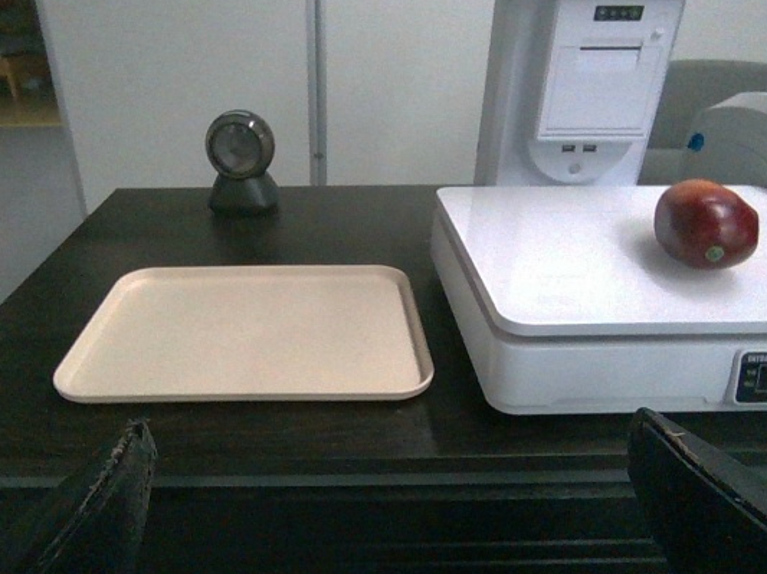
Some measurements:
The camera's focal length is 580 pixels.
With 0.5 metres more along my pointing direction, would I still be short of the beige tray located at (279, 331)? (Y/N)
N
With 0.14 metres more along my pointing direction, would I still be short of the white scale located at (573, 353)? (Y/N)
Y
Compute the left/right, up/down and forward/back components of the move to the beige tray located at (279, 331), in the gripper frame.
You'd move 5.7 centimetres to the left, 21.6 centimetres down and 38.2 centimetres forward.
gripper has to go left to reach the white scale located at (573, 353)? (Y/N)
N
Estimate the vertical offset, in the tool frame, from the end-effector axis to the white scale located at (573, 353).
Go 14.7 centimetres down.
